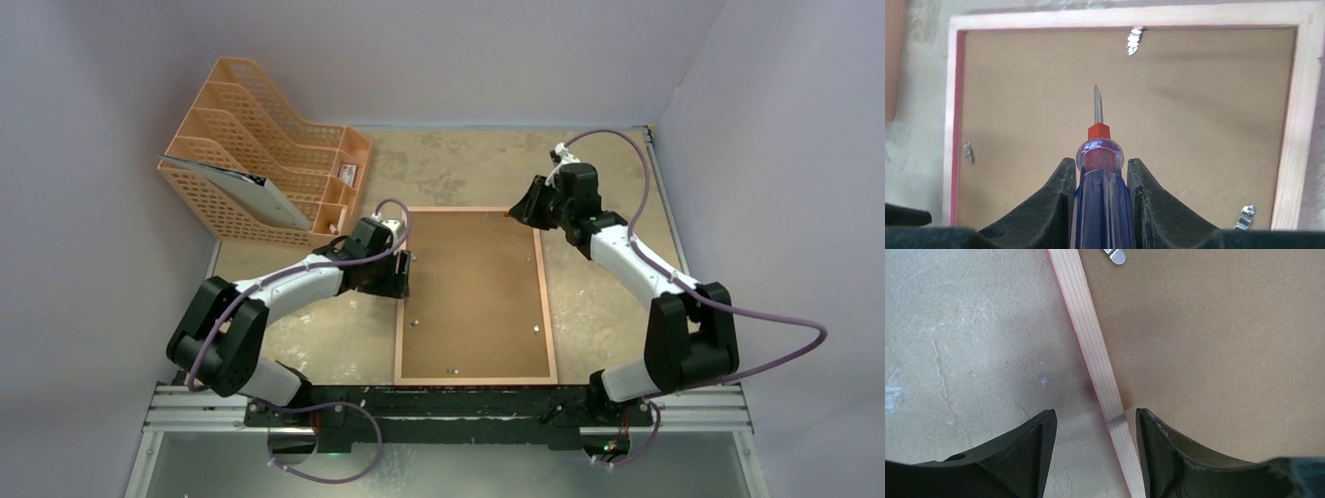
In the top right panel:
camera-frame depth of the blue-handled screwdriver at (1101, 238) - 10.7 centimeters.
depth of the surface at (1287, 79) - 21.9 centimeters.
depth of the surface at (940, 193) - 40.9 centimeters.
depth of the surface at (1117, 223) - 11.2 centimeters.
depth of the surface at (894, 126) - 45.1 centimeters.
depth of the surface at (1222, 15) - 23.1 centimeters.
